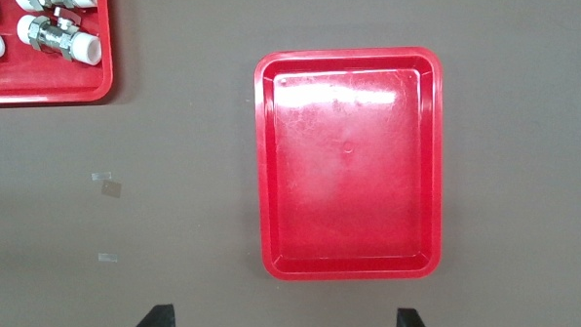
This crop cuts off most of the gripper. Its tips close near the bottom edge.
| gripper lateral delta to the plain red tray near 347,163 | 6 centimeters to the right |
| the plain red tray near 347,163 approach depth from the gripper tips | 41 centimeters |
